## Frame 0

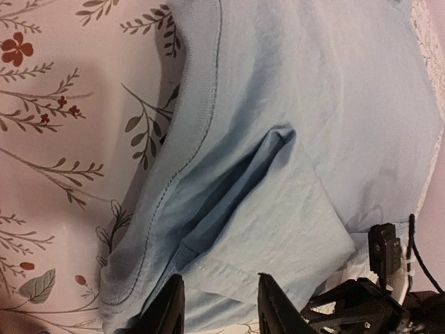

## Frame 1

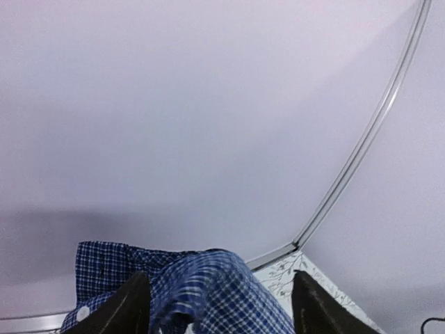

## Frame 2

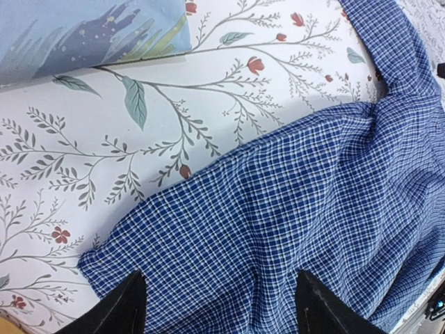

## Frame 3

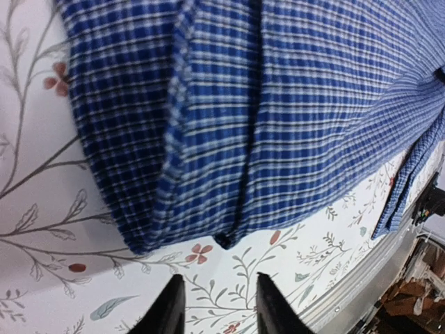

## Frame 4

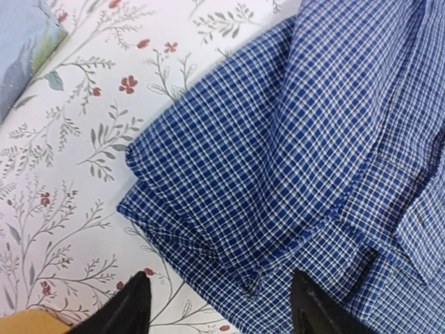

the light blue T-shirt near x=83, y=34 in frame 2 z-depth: 12 cm
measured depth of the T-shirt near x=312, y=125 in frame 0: 16 cm
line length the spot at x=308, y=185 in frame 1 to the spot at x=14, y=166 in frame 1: 49 cm
